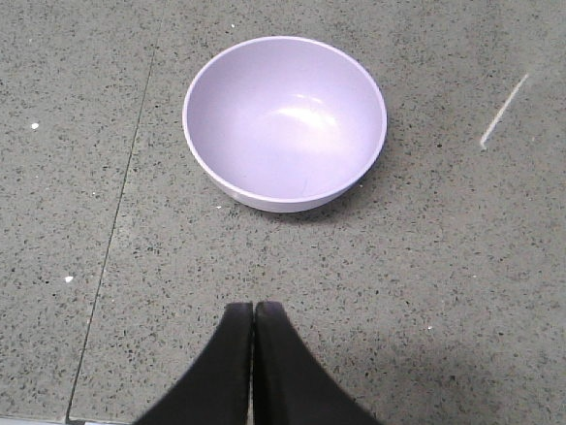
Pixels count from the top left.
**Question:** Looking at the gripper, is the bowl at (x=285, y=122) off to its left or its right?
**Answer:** Right.

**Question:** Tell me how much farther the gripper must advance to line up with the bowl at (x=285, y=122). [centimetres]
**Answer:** About 26.3 centimetres.

